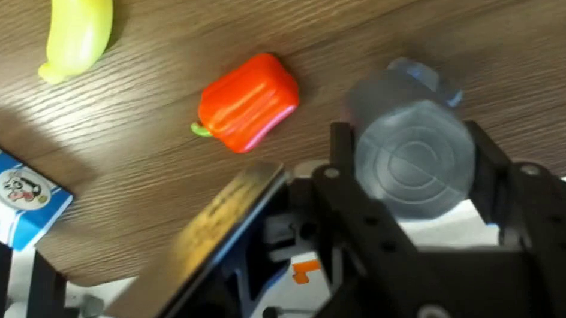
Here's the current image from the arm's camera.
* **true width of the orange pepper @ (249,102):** 6 cm
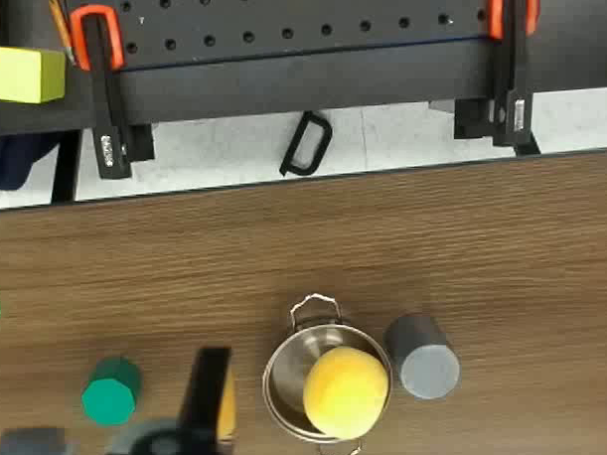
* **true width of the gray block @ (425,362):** 4 cm
